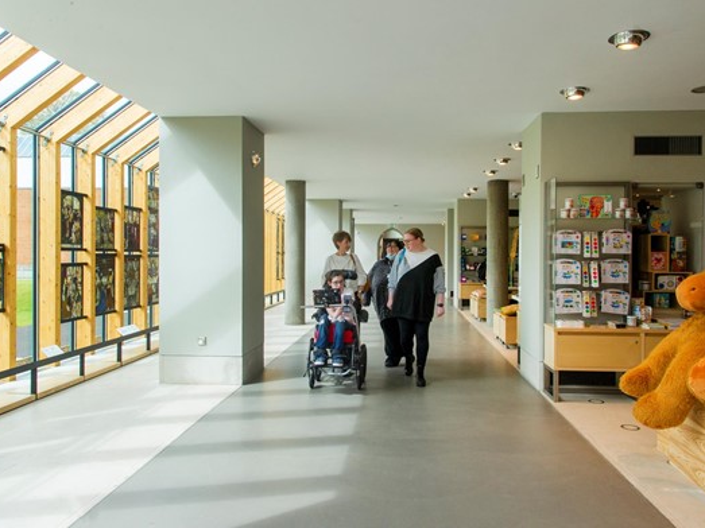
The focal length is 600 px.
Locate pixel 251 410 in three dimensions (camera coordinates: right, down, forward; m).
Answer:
(-0.90, 1.30, 5.39)

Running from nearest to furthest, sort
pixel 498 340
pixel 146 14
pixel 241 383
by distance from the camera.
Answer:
pixel 146 14, pixel 241 383, pixel 498 340

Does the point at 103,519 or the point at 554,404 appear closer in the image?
the point at 103,519

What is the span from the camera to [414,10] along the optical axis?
3.66 metres

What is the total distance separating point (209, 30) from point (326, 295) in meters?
2.96

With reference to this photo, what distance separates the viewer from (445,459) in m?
4.04

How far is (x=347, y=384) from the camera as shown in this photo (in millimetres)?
6432

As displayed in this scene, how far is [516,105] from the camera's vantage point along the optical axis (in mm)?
5889

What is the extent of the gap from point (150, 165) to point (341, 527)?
299 inches

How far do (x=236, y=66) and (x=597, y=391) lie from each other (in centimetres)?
462

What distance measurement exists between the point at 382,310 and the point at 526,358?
1.95m

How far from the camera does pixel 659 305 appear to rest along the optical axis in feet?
19.4

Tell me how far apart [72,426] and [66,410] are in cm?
61

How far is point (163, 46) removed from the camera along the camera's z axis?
4350 mm

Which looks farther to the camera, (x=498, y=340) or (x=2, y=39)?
(x=498, y=340)

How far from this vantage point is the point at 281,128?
7102mm

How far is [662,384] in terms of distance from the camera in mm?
3561

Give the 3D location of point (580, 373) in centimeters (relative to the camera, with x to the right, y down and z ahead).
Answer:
(241, 116, 633)

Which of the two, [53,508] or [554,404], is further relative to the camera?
[554,404]

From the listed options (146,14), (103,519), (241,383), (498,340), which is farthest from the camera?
(498,340)

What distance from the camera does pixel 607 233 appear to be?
5734mm

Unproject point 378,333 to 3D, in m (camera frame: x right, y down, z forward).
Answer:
(0.46, 1.24, 10.78)

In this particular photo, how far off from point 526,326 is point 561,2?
157 inches
